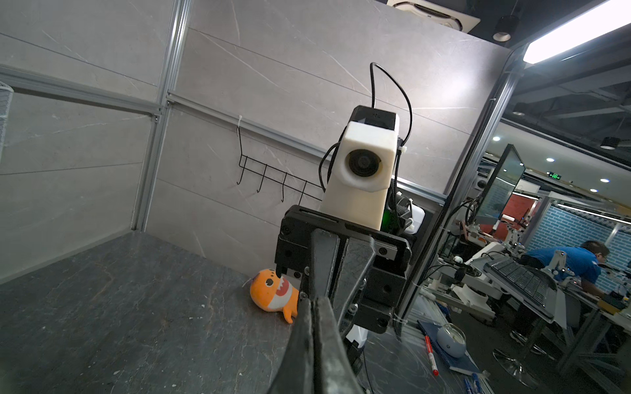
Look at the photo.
measured depth of pixel (101,287)	555 mm.
measured depth of pixel (322,232)	157 mm.
measured depth of pixel (451,130)	712 mm.
measured depth of pixel (246,326)	597 mm.
measured depth of pixel (236,144)	785 mm.
measured depth of pixel (463,184)	700 mm.
camera range to pixel (109,31)	555 mm.
